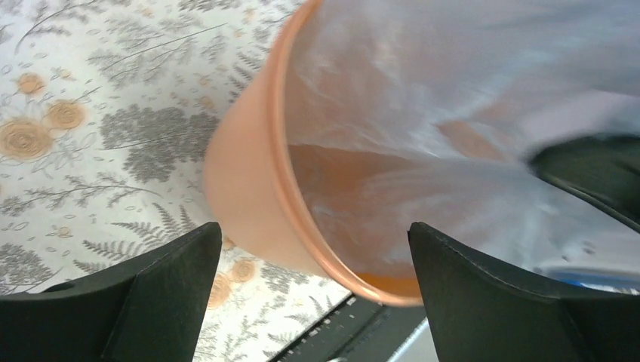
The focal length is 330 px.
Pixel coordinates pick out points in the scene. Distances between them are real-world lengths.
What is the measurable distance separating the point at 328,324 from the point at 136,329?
1.332ft

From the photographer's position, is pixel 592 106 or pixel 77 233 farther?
pixel 77 233

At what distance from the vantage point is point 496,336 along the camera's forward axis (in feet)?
0.254

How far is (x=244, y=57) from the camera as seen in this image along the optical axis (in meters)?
0.433

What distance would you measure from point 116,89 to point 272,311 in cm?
31.5

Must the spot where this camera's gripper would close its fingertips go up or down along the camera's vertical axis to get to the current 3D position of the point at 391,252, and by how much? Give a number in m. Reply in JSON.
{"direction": "down", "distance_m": 0.032}

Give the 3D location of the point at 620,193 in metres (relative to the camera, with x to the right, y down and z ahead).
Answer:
(0.138, 0.004, 0.148)

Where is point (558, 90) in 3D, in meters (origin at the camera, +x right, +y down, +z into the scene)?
(0.104, -0.042, 0.141)

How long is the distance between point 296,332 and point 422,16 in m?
0.391

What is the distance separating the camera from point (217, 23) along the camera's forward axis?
41.8 cm

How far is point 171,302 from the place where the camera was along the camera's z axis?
99 mm

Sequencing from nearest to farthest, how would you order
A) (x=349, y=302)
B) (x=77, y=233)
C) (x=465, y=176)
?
(x=465, y=176), (x=77, y=233), (x=349, y=302)

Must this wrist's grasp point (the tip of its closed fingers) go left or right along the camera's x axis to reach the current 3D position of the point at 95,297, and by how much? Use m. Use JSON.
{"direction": "left", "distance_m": 0.044}

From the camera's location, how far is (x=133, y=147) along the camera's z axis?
0.349m

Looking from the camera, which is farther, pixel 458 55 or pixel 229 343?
pixel 229 343

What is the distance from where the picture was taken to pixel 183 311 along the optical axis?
10.7cm

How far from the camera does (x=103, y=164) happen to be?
333mm

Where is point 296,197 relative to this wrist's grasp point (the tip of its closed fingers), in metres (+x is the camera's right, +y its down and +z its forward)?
(-0.011, -0.012, 0.026)

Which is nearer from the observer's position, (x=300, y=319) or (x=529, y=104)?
(x=529, y=104)

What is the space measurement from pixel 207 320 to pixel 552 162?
0.362 meters

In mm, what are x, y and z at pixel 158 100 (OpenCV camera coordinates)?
(-186, -96, 369)

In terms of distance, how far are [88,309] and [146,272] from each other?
2.2 cm

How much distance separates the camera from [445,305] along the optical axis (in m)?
0.108

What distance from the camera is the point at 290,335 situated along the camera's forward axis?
0.417 m

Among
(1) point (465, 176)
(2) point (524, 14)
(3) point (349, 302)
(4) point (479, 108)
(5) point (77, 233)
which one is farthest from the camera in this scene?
(3) point (349, 302)

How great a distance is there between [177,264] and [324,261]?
0.314 ft

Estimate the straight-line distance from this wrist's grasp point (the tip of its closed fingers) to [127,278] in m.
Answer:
0.083
